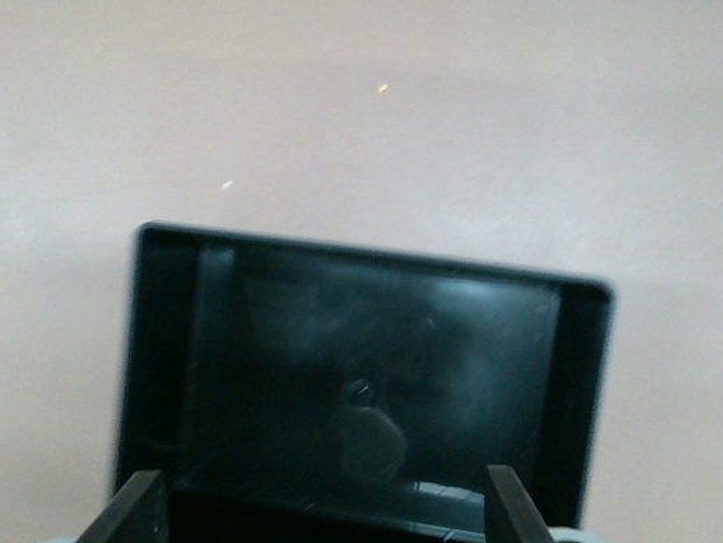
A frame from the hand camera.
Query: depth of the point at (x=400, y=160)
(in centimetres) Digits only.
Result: 45.6
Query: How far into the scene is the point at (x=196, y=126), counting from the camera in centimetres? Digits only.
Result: 47.2
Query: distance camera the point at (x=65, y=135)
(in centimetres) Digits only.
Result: 48.3
